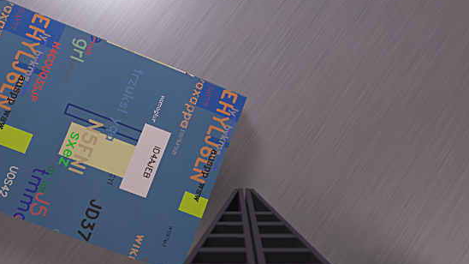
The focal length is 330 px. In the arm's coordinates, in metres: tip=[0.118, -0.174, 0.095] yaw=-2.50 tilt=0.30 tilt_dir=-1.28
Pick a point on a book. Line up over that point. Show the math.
Book: pixel (74, 135)
Where the gripper would land: (219, 179)
Offset right in the picture ≈ -0.104 m
Offset up in the picture ≈ 0.034 m
Picture right, in the arm's axes = (cos(yaw), sin(yaw)) = (cos(-2.50), sin(-2.50)) = (-0.801, -0.598)
Picture up, in the arm's axes = (-sin(yaw), cos(yaw)) = (0.598, -0.801)
Move = offset right * picture right + offset up * picture up = -0.104 * (-0.801, -0.598) + 0.034 * (0.598, -0.801) = (0.104, 0.035) m
Goal = tip + move = (0.118, -0.174) + (0.104, 0.035) = (0.222, -0.139) m
Distance to move = sqrt(0.104^2 + 0.035^2) = 0.110 m
Lined up already (within 0.02 m)? 0.110 >= 0.02, so no
